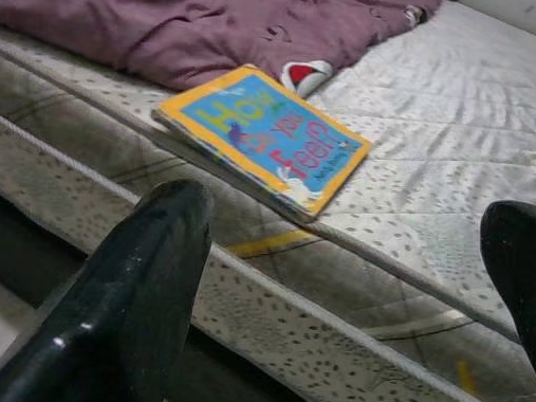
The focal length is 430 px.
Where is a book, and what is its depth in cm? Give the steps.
Location: (261, 139)
Opposite edges: (197, 87), (342, 184)
Span in the image = √((342 − 197)² + (184 − 87)²) = 174 px
Physical span ≈ 18.5 cm
Depth = focal length × physical span ÷ span in the image = 430 × 18.5 ÷ 174 = 45.7 cm
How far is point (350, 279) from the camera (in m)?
0.38
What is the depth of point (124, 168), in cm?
42.1
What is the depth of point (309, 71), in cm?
58.4
